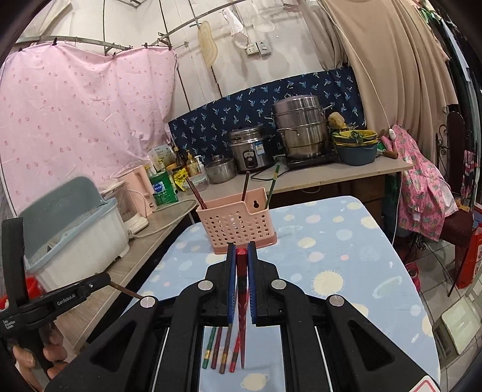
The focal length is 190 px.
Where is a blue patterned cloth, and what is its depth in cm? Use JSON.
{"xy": [201, 131], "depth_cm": 132.7}
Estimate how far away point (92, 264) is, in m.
0.39
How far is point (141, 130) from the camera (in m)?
1.07
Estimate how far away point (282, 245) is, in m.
0.48
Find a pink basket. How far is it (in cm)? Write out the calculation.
Location: (230, 219)
Edge pixels: (206, 231), (270, 215)
Size in the image = √((270 − 206)² + (231 − 215)²) = 66 px
True size ≈ 18.1 cm
Distance from the camera = focal length × true size / size in the image = 190 × 18.1 / 66 = 52.1 cm
